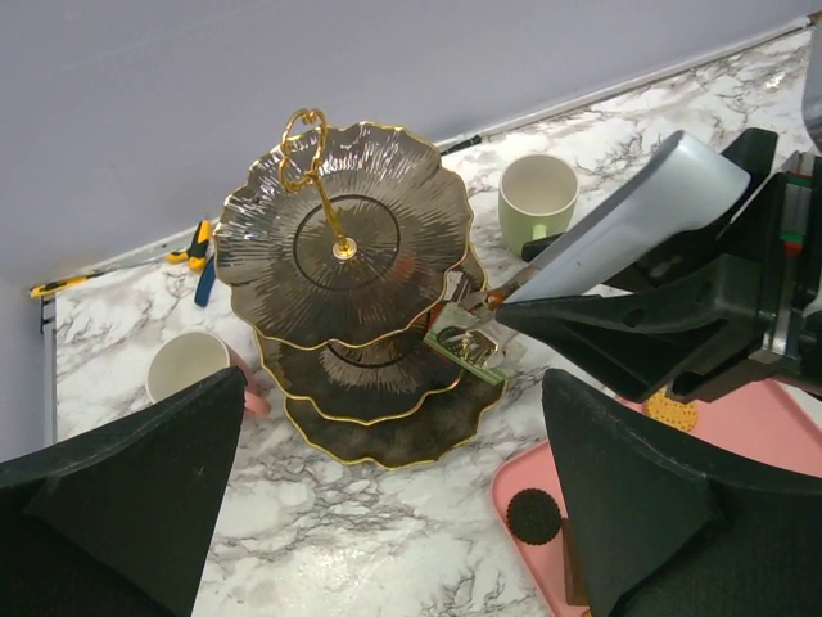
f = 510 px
(1) After trading the spots of the yellow cookie at pixel [669, 411] and the pink mug at pixel [195, 354], which way would the yellow cookie at pixel [669, 411] have moved in the picture, right or left?
Solution: left
(2) Would you need to subtract from the pink mug at pixel [195, 354]'s x-coordinate to reach the centre's x?
Solution: no
(3) To bring the yellow cookie at pixel [669, 411] within the gripper's grasp, should the gripper travel toward the camera image's left side?
Solution: no
